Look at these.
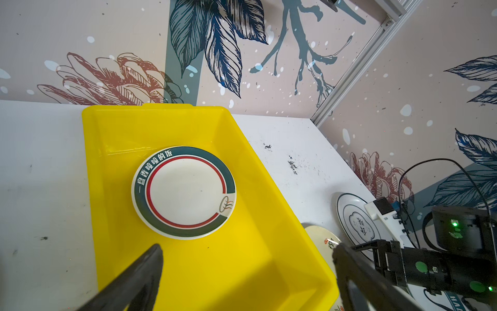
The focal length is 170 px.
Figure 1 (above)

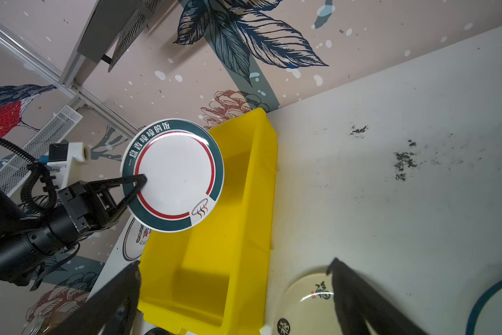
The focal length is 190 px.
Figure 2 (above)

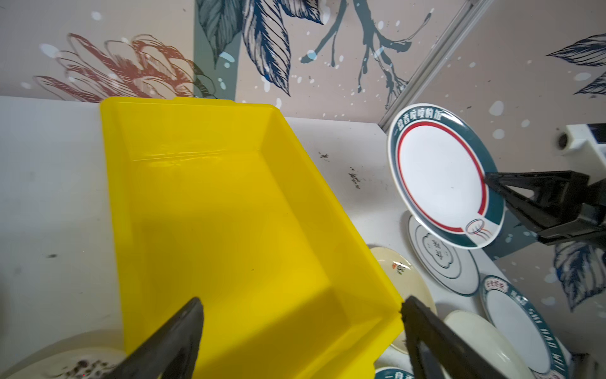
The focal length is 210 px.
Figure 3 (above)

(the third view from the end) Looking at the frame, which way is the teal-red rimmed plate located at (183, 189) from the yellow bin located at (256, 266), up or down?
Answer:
Up.
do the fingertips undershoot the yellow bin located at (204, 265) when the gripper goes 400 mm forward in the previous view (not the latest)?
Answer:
No.
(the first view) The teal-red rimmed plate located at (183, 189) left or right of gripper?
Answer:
Left.
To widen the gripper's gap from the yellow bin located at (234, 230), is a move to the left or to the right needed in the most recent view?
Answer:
Right.
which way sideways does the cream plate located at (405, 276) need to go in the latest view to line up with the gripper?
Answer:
Left.
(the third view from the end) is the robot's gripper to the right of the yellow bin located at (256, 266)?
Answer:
No.
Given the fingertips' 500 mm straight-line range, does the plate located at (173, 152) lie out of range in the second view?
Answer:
No.
